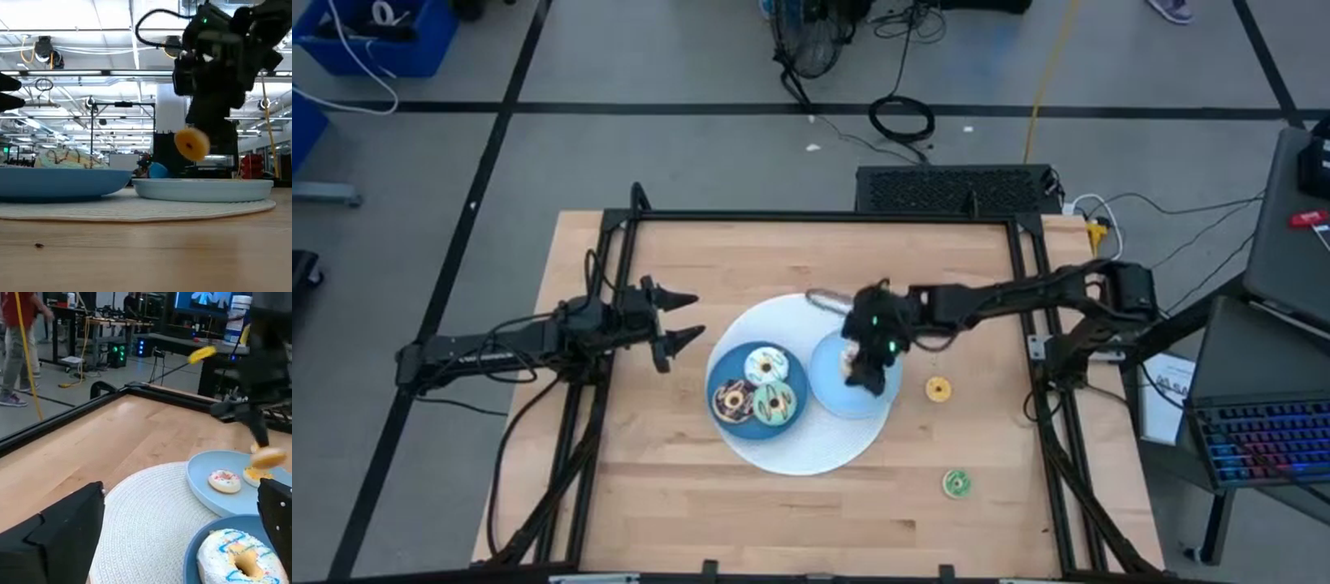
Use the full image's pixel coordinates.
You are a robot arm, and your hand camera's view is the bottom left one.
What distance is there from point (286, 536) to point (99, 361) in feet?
16.064

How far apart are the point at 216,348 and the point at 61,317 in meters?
3.582

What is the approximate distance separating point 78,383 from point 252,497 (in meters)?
3.627

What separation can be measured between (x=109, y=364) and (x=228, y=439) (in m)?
4.436

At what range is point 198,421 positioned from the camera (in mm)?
663

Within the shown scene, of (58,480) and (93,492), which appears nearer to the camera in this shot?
(93,492)

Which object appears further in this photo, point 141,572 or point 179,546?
point 179,546

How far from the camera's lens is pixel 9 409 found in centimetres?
264.0

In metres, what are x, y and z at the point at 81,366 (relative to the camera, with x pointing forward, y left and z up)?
(4.115, 0.997, 1.114)

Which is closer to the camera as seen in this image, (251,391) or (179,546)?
(179,546)

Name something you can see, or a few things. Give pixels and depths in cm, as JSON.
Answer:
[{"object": "pink-iced tiny donut", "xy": [225, 481], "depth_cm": 39.0}]

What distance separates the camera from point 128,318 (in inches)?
181.31

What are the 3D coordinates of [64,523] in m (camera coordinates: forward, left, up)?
(0.070, 0.022, -0.023)

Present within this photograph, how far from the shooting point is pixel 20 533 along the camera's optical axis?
0.210 feet

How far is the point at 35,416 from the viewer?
2.584m

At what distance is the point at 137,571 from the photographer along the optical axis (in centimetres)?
25.5

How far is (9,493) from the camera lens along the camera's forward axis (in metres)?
0.338

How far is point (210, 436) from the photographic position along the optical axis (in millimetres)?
590
